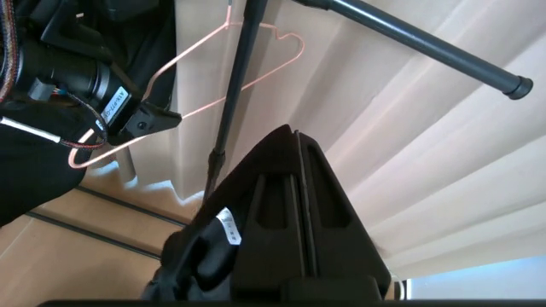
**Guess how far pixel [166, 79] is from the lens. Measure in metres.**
It's 0.688 metres away.

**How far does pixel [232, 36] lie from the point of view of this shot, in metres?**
I'd estimate 0.634 metres.

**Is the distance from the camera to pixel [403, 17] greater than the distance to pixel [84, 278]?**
No.

